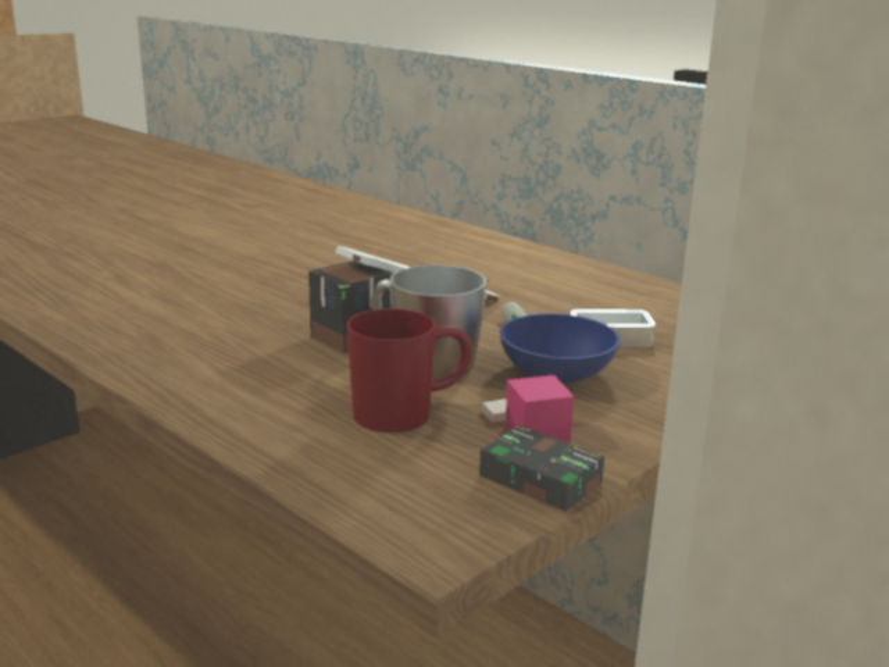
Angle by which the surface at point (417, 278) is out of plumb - 2 degrees
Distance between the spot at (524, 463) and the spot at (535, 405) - 0.071 m
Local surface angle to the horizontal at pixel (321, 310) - 90 degrees
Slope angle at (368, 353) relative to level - 88 degrees
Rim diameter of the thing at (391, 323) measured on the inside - 0.071 m
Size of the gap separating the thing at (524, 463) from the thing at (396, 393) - 0.085 m
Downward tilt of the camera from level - 22 degrees
